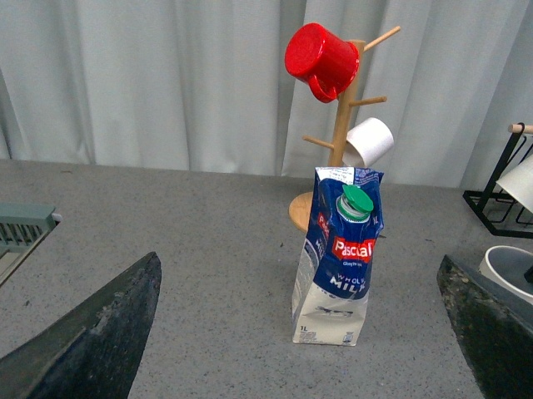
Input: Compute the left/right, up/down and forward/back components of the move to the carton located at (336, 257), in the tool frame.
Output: You'd move 52mm to the right, 118mm down and 149mm forward.
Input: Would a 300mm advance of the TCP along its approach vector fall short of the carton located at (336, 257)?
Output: No
